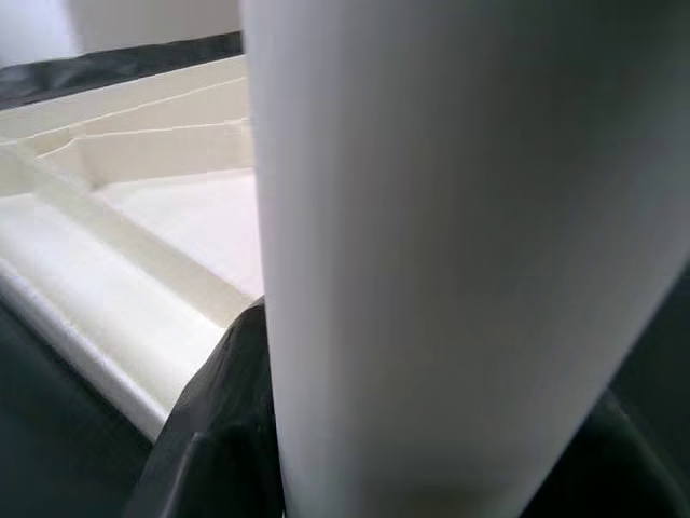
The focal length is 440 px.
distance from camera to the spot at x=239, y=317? 74 mm
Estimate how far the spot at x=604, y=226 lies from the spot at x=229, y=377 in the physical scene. 52 mm
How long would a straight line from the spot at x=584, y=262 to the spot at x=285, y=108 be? 39 mm
